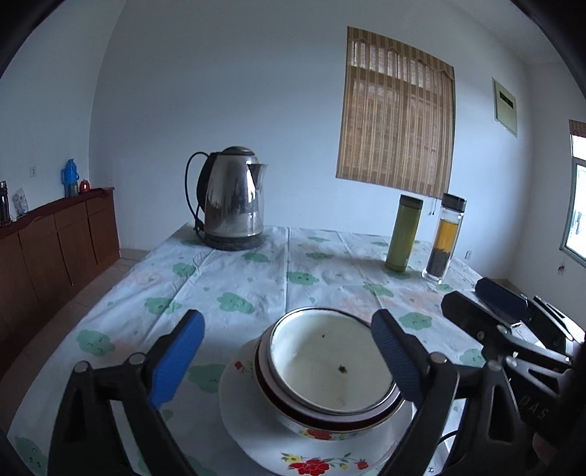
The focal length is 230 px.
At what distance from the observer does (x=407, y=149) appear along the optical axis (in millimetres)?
1628

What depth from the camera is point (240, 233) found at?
1.758ft

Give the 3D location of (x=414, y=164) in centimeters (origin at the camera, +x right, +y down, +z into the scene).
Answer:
(115.6, -77.2, 167.1)

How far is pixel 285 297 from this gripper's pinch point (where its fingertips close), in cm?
24.5

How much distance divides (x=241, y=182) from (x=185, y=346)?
47.1 cm

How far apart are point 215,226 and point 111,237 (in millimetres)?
2056

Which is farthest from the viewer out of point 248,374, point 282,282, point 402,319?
point 282,282

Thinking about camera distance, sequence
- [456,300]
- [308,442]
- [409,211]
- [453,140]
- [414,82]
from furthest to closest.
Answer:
[453,140] → [414,82] → [409,211] → [308,442] → [456,300]

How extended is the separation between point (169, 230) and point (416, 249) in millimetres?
1971

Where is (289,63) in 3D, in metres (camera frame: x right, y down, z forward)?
(0.023, -1.496, 1.330)

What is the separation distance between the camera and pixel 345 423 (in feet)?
0.336

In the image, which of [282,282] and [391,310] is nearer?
[391,310]

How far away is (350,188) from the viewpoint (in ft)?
5.753

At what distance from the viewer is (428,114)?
58.01 inches

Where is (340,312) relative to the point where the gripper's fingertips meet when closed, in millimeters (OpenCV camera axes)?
(51, 23, 68)

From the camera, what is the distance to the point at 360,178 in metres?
1.751

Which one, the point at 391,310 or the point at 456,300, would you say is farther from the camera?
the point at 391,310

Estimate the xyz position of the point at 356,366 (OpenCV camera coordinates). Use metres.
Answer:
(0.065, 0.109, 0.182)

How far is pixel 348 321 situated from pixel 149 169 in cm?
211.6

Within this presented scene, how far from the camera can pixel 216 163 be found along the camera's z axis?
1.630ft

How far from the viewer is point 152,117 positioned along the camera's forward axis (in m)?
1.474

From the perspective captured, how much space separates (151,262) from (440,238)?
0.667 meters

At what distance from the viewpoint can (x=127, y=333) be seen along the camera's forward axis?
0.235 m

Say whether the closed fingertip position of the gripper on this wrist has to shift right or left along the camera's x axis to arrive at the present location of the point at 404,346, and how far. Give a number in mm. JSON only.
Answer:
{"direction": "right", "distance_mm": 51}

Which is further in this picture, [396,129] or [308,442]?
[396,129]

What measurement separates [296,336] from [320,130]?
173.6 centimetres

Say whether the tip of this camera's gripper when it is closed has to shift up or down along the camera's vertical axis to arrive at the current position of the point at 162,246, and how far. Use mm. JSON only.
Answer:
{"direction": "up", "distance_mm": 45}
